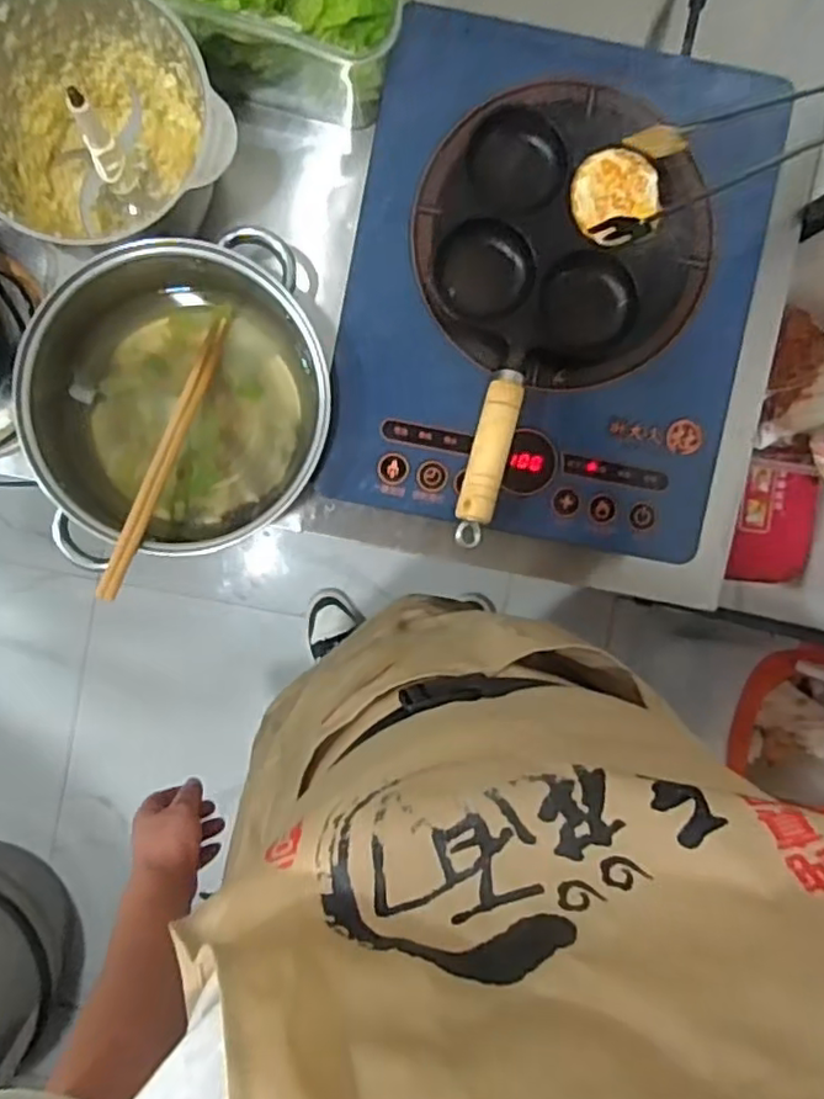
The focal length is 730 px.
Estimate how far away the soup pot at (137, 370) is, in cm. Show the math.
Edge pixels: (172, 238), (172, 556)
Physical span ~ 26.0 cm
Apparent span = 556 - 238 = 318 px
Depth = focal length * physical span / apparent span = 730 * 26.0 / 318 = 59.7 cm
